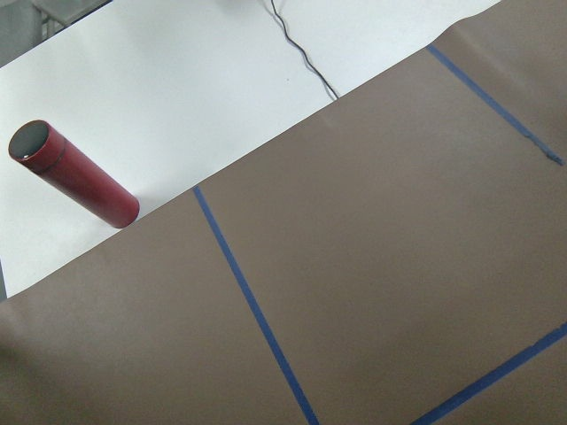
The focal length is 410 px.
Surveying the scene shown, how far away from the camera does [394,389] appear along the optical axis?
432 mm

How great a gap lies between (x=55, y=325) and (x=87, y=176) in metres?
0.212

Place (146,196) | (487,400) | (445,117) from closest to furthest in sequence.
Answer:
(487,400) → (445,117) → (146,196)

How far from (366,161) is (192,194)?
0.249 m

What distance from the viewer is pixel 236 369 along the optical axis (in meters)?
0.476

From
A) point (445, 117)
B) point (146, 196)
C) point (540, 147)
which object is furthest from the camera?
point (146, 196)

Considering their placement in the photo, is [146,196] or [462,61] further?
[146,196]

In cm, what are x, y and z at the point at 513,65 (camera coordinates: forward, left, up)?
(56.8, -31.7, 20.7)

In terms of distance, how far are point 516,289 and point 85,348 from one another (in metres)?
0.522

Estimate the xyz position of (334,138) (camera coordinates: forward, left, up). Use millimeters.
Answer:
(581, -71, 108)

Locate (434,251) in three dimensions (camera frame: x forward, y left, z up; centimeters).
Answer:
(48.4, -17.7, -4.2)

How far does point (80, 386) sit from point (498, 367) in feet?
1.585

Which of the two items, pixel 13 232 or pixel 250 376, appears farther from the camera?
pixel 13 232

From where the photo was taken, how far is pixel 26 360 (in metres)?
0.539

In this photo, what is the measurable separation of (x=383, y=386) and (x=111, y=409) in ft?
1.045

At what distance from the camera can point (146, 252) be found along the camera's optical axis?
569 millimetres

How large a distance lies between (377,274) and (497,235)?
144 mm

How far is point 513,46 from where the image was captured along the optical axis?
58.0 cm

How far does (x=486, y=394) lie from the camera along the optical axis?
0.412m

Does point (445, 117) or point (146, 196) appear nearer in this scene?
point (445, 117)

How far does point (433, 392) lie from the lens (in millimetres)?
423

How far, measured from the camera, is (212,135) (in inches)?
29.98

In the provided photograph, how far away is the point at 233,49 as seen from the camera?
84.8 centimetres
